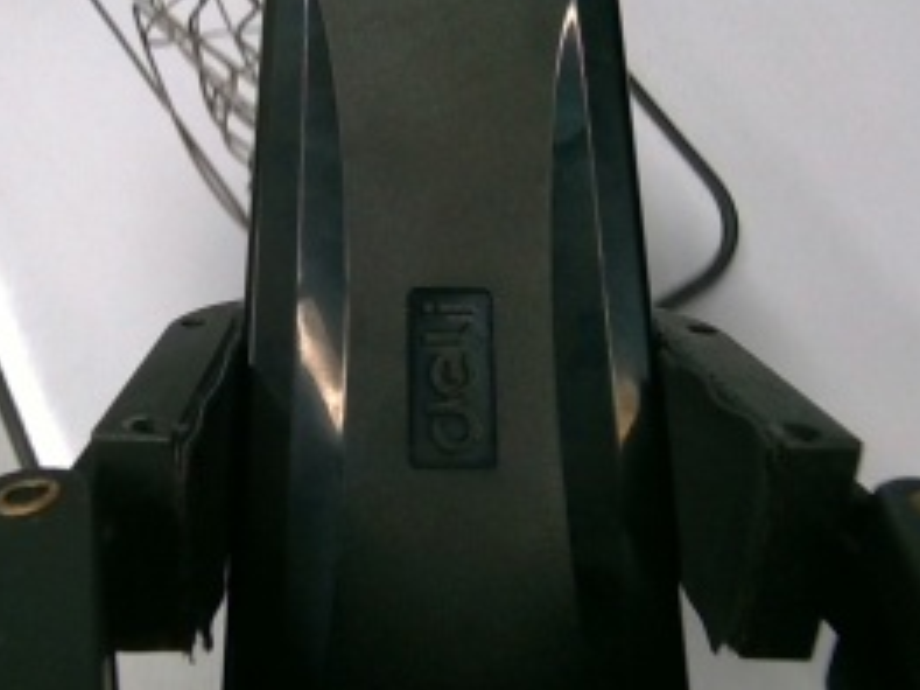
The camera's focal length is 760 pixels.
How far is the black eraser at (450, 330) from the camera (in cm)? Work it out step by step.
Actual size ~ 4.2 cm
Endpoints: (250, 330), (648, 330)
Apparent size = 648 - 250 = 398 px
Depth = focal length * actual size / apparent size = 760 * 4.2 / 398 = 8.0 cm
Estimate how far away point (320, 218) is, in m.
0.08
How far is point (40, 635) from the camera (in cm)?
4.8
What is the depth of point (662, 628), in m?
0.07
